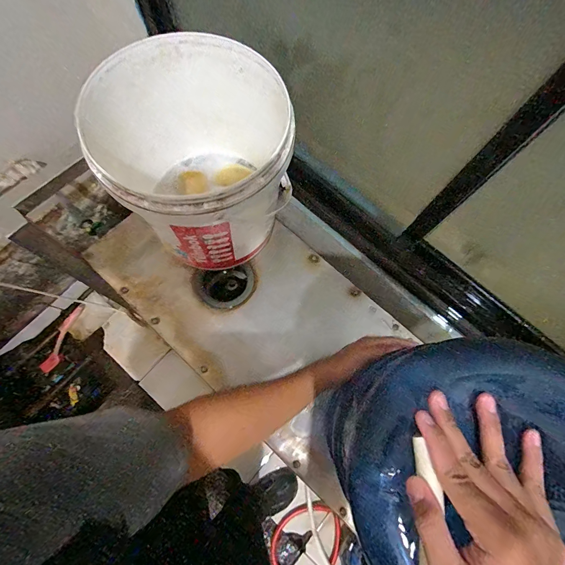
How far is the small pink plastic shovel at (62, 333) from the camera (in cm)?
141.2
